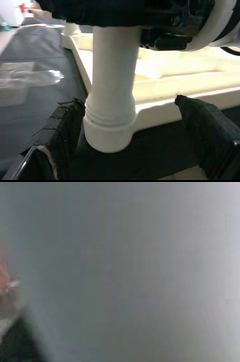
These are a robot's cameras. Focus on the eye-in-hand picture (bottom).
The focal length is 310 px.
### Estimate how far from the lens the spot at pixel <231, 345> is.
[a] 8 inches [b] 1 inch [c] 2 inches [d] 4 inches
[c] 2 inches

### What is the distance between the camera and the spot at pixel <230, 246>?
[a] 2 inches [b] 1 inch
[a] 2 inches

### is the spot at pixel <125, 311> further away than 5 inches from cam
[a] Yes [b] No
[b] No

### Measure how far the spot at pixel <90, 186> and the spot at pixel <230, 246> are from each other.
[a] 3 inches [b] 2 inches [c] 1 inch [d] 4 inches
[c] 1 inch

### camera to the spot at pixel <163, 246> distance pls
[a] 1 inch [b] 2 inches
[b] 2 inches

